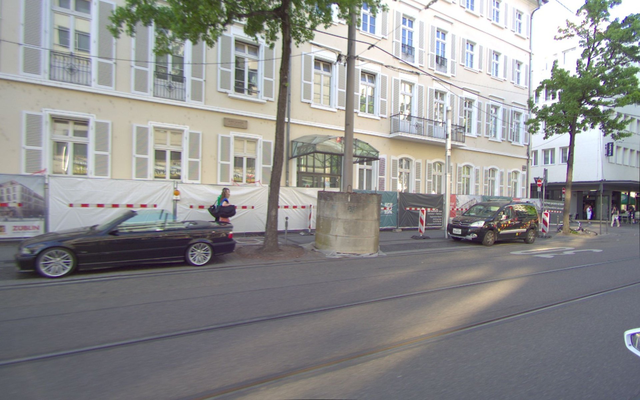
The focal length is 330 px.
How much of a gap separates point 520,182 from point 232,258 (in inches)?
909

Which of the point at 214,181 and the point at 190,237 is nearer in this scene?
the point at 190,237

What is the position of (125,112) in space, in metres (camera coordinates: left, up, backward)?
(6.90, 3.03, -11.47)

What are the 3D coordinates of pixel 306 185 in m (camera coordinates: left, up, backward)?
(0.68, 0.70, -14.20)

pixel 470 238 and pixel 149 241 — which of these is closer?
pixel 149 241

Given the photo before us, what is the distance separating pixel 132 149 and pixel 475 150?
63.6 feet

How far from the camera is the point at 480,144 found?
2158 centimetres

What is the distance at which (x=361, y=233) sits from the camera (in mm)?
10255

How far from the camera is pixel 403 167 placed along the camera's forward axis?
1844 centimetres

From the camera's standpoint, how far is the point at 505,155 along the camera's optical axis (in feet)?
75.8

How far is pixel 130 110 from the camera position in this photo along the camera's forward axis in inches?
455

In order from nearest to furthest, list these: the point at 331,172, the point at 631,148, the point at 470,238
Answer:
1. the point at 470,238
2. the point at 331,172
3. the point at 631,148

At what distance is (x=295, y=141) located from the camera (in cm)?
1477

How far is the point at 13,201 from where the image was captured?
9.42 metres

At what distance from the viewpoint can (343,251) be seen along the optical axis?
9.91m

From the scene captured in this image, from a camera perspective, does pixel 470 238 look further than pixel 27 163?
Yes

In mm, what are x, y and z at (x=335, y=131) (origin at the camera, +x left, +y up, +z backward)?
(-613, 3301, -15847)

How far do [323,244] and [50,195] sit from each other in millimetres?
8325

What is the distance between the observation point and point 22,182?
951 cm

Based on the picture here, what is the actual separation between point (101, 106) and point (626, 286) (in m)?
14.9

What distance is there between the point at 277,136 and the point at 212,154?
4582 mm

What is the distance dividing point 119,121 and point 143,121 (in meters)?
0.75

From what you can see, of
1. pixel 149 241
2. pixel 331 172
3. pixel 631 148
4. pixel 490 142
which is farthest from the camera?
pixel 631 148
